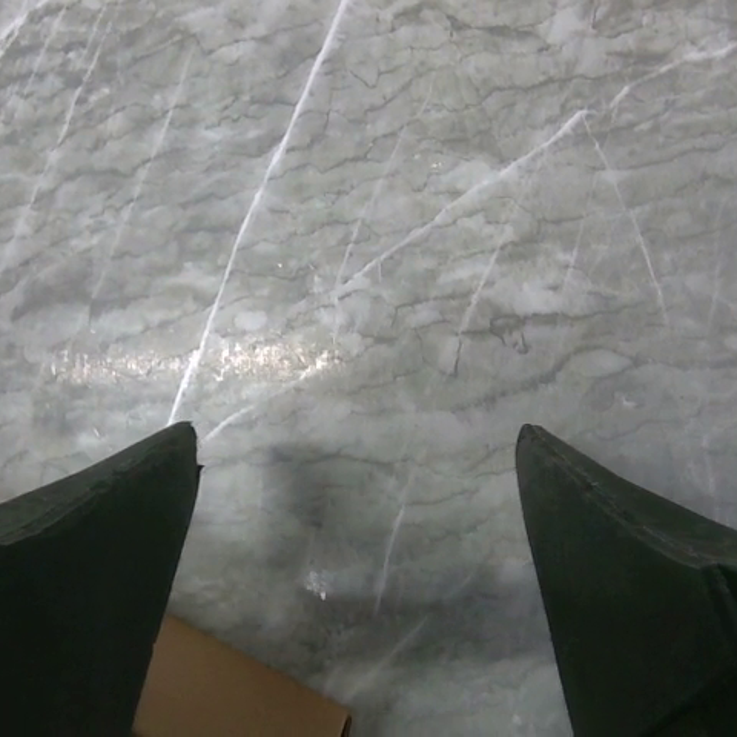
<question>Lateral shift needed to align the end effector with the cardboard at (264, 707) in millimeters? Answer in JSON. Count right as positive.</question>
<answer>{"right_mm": -25}</answer>
